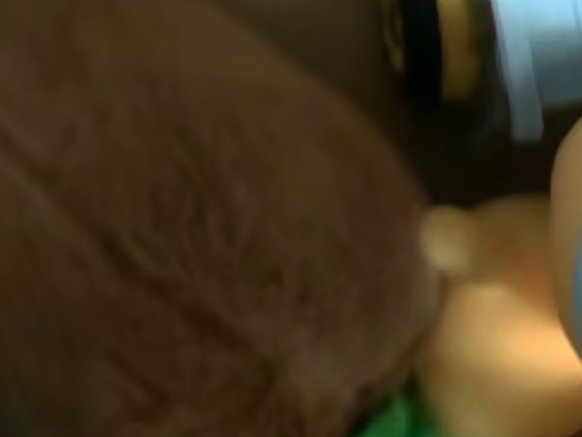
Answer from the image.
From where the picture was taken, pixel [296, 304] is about 11.2cm away.
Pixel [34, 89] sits 11.7cm from the camera.
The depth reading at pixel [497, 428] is 13.3cm.
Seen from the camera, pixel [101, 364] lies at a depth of 11.2cm.
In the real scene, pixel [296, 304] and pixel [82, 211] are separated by 3.2cm, point to point.
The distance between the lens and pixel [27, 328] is 11.4cm.
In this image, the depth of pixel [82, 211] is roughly 11.2cm.
